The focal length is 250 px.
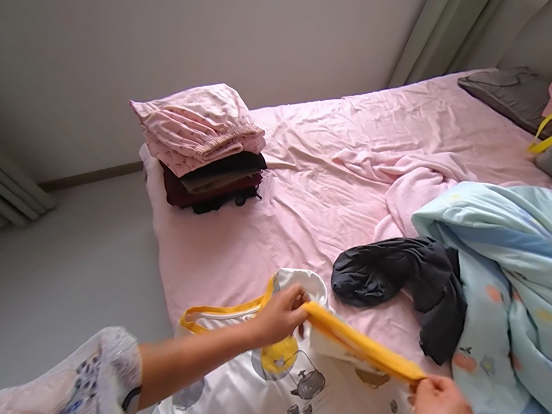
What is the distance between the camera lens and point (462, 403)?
326mm

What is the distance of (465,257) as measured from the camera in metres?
0.50

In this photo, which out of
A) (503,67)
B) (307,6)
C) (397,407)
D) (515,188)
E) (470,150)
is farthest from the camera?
(503,67)

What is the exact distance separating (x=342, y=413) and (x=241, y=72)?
1.38 metres

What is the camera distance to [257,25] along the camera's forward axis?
1181mm

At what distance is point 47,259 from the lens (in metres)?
1.21

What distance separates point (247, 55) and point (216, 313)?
1.22m

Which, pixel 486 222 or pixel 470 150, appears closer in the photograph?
pixel 486 222

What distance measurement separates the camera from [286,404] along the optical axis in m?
0.42

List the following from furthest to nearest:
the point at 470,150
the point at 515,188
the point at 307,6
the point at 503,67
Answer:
the point at 503,67 > the point at 307,6 > the point at 470,150 > the point at 515,188

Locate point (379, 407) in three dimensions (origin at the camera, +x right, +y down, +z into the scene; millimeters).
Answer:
(182, 353, 434)

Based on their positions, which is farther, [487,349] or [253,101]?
[253,101]

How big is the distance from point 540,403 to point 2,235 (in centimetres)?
183.8

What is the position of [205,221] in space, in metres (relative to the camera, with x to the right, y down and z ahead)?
(-0.190, 0.038, 0.661)

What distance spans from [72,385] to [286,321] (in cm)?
27.4

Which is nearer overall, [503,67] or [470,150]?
[470,150]

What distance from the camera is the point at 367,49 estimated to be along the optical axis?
5.182 feet

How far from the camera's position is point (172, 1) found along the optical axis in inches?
27.38

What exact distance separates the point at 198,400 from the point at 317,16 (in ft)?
5.55

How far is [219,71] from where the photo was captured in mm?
1138

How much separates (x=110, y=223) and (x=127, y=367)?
1264mm

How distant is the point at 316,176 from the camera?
0.77 m

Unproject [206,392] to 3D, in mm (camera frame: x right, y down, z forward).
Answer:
(-124, 328, 439)
